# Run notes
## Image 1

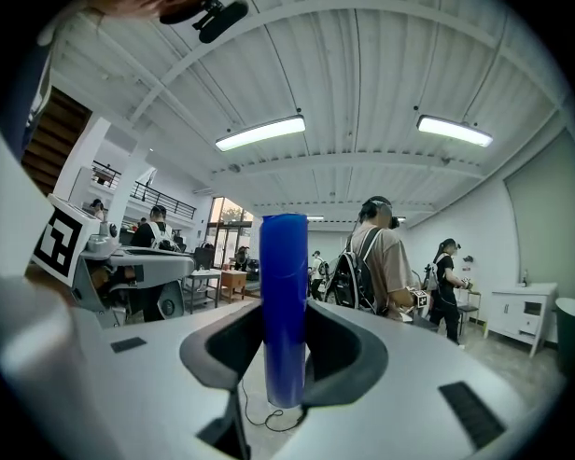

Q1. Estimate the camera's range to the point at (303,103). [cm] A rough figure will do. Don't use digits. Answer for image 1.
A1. one hundred twenty-eight centimetres

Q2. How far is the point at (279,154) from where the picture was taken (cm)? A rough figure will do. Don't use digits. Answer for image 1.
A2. two hundred seventeen centimetres

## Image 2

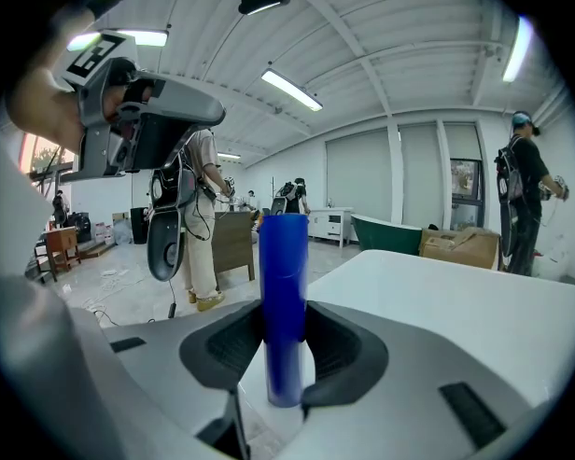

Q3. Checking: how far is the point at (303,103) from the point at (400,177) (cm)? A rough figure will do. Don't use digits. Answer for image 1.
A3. two hundred twenty-eight centimetres

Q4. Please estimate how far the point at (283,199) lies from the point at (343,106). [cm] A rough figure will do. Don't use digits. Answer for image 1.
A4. two hundred seventy-six centimetres

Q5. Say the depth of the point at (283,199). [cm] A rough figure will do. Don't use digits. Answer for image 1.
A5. three hundred eighty-five centimetres

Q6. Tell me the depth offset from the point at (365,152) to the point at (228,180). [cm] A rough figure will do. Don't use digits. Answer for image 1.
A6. ninety-four centimetres

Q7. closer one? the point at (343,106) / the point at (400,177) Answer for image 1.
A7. the point at (343,106)

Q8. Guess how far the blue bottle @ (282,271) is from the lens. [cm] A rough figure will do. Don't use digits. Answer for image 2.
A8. nine centimetres

